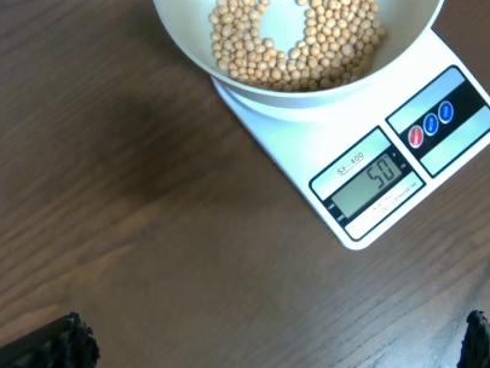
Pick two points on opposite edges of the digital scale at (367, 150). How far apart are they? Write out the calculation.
Real span ≈ 15.4 cm
Opposite edges: (282, 169), (439, 38)
Span in the image = sqrt((439 - 282)^2 + (169 - 38)^2) = 204 px
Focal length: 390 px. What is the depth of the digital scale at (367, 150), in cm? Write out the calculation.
Distance from the camera = focal length * real span / span in the image = 390 * 15.4 / 204 = 29.4 cm
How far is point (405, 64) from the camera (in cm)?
29.3
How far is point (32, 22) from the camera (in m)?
0.331
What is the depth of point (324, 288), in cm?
29.5
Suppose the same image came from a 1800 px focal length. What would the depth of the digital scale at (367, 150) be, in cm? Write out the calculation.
Distance from the camera = focal length * real span / span in the image = 1800 * 15.4 / 204 = 135.9 cm
